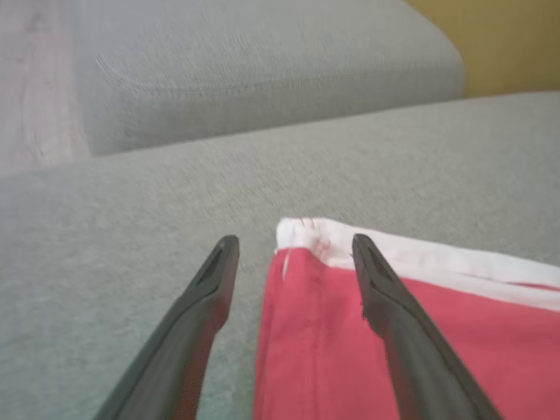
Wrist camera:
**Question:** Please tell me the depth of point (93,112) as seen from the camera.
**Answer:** 0.297 metres

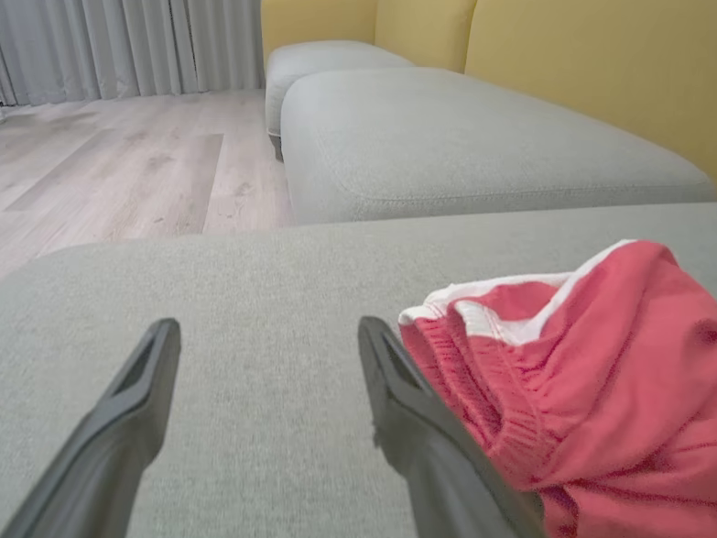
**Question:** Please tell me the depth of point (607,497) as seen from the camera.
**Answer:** 0.176 metres

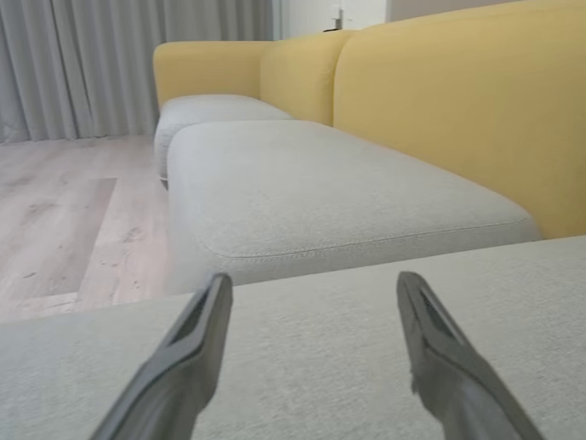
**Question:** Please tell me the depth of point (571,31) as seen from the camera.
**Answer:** 0.645 metres

